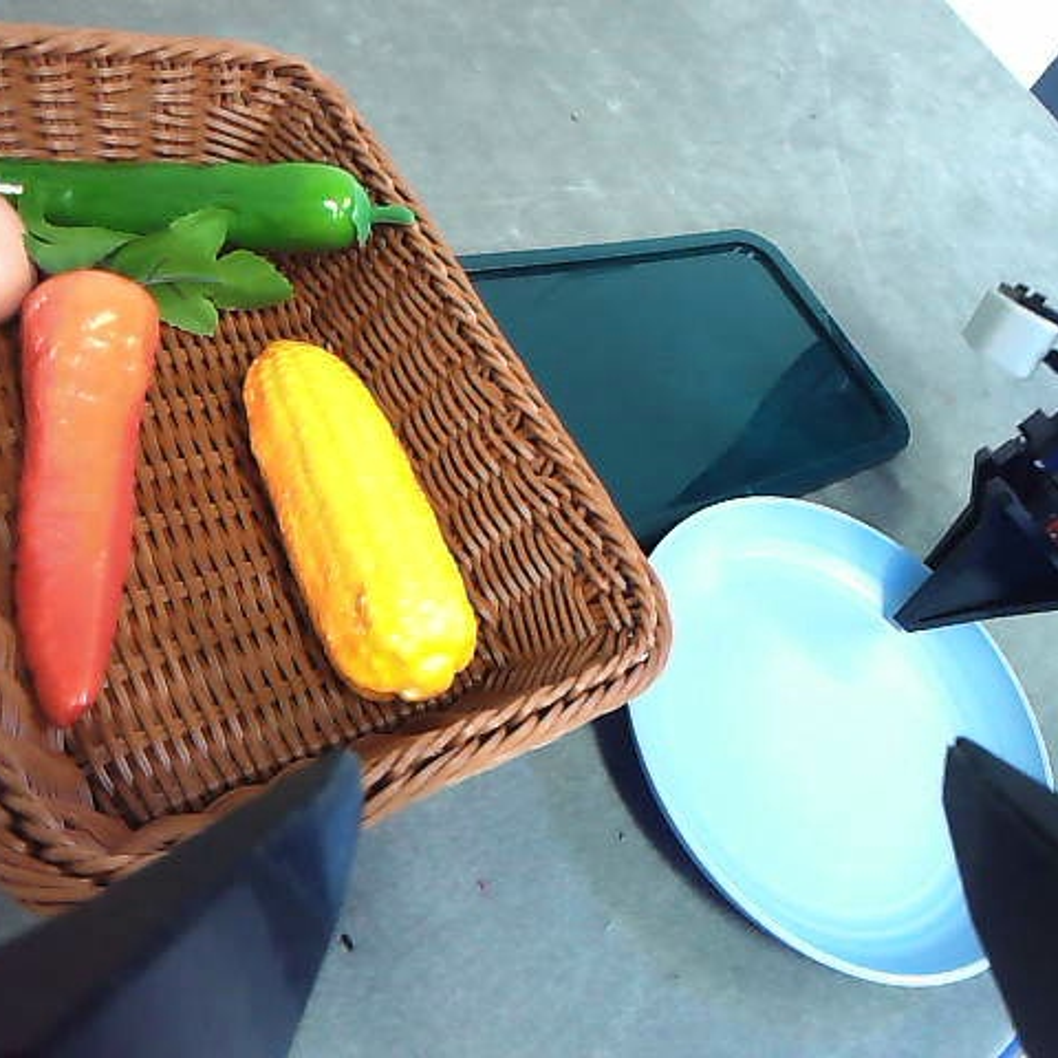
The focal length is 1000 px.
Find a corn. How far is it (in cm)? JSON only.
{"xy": [358, 516], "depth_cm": 30.4}
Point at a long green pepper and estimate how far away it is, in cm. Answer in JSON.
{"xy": [157, 199], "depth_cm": 34.4}
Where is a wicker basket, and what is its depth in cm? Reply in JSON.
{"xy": [574, 660], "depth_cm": 31.9}
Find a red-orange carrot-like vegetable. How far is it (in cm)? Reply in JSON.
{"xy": [78, 486], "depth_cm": 28.3}
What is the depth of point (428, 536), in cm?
31.1
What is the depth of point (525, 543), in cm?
34.9
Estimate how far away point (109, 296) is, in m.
0.306
